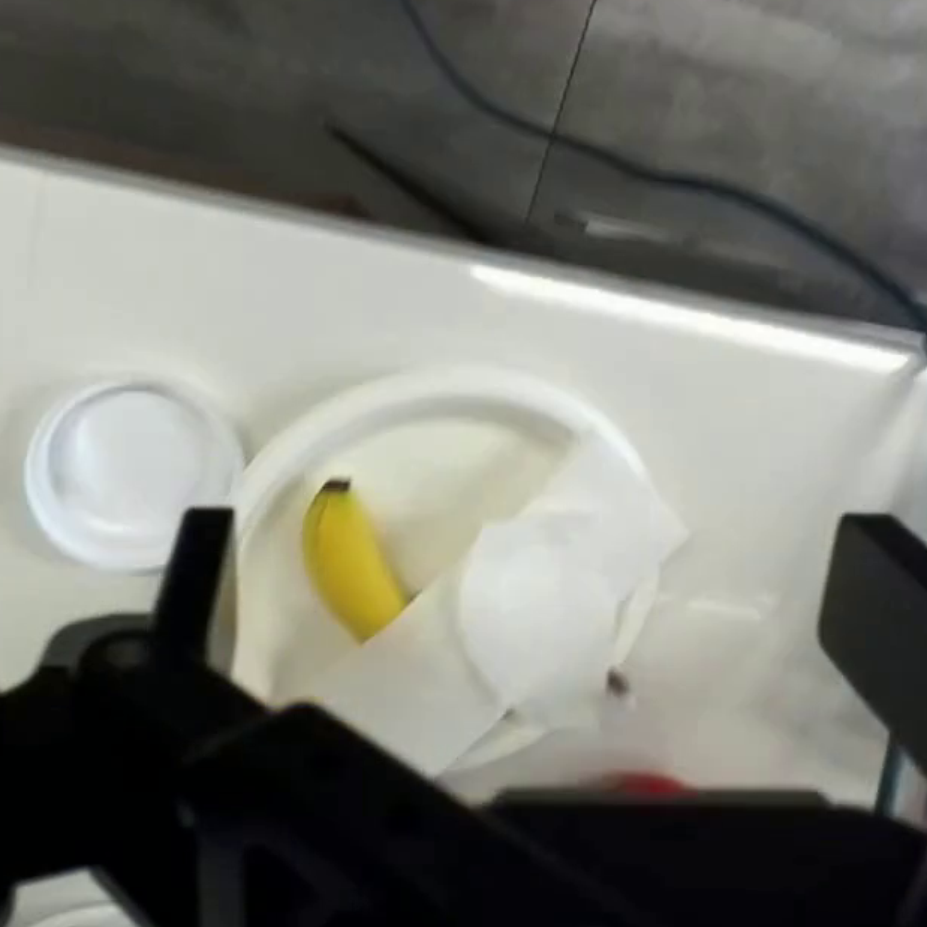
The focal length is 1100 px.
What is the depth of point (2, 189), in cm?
41.7
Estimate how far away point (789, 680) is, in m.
0.57
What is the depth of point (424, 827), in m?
0.08
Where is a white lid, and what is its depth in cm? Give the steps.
Location: (131, 450)
Opposite edges: (50, 540), (199, 398)
Size in the image = √((199 - 50)² + (540 - 398)²) = 206 px
Actual size ≈ 8.6 cm
Depth = focal length · actual size / size in the image = 1100 · 8.6 / 206 = 45.9 cm
